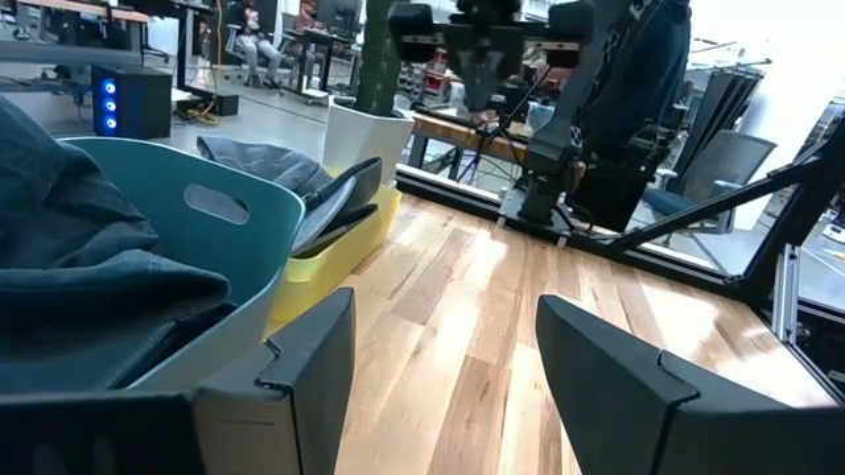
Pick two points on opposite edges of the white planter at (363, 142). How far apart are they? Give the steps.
Physical size ≈ 11.7 cm
Edges: (326, 132), (400, 152)
Apparent size = sqrt((400 - 326)^2 + (152 - 132)^2) = 77 px
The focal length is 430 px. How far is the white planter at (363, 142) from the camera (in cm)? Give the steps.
Depth = focal length * physical size / apparent size = 430 * 11.7 / 77 = 65.3 cm
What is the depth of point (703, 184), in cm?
346.5
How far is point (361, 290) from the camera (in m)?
0.454
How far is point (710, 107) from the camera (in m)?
3.367
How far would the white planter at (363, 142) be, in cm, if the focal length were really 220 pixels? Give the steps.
Depth = focal length * physical size / apparent size = 220 * 11.7 / 77 = 33.4 cm
